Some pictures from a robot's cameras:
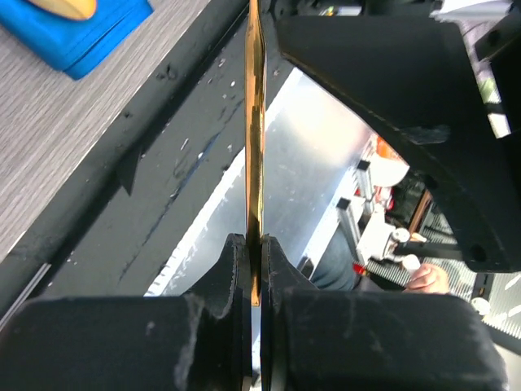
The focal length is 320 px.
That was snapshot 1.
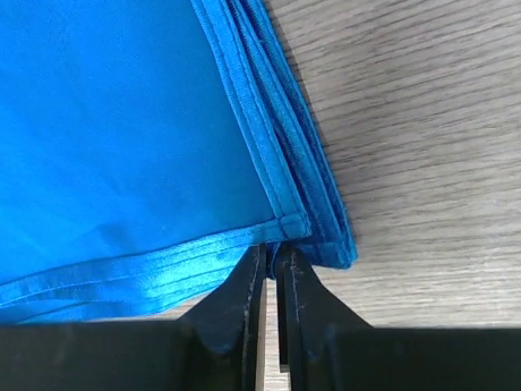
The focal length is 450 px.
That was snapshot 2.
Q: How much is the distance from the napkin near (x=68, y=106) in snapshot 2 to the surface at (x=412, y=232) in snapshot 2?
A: 11.9 centimetres.
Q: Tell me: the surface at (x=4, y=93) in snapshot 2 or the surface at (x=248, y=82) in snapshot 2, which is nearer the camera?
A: The surface at (x=248, y=82) in snapshot 2.
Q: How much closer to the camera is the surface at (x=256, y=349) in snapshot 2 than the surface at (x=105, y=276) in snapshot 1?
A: 19.6 centimetres.
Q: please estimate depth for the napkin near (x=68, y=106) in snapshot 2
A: 15.1 centimetres.
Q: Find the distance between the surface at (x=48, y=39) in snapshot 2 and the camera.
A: 14.0 centimetres.
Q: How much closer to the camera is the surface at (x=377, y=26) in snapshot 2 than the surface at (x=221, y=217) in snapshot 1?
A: 30.7 centimetres.
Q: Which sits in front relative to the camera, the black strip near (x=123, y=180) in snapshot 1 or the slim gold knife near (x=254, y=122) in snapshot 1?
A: The slim gold knife.
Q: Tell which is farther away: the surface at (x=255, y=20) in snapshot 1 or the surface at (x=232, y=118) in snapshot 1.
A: The surface at (x=232, y=118) in snapshot 1.
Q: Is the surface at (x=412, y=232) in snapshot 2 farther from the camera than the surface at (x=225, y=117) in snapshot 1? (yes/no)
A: No.
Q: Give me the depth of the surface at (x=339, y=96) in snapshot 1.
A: 11.5 centimetres.
